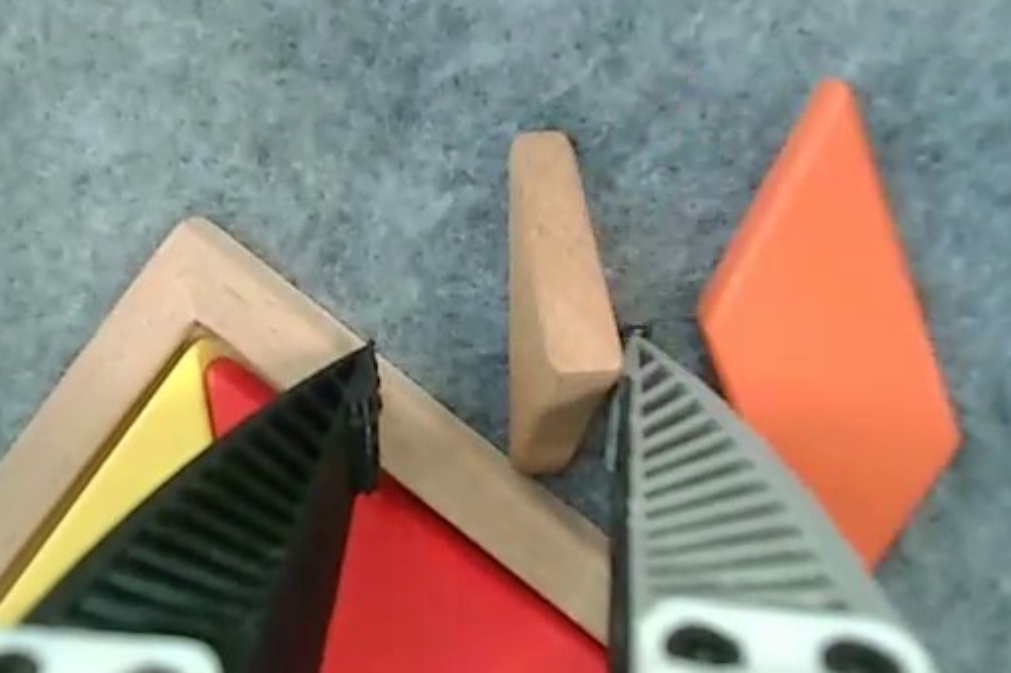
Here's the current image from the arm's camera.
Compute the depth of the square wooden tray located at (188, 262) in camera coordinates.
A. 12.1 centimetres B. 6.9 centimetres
A
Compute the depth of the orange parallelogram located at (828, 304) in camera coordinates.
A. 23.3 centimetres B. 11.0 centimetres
B
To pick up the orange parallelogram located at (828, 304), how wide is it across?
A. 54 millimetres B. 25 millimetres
B
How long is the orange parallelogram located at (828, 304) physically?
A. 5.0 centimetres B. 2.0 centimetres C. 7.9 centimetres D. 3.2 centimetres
A
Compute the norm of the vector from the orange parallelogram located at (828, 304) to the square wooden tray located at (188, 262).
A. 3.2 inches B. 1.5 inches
A
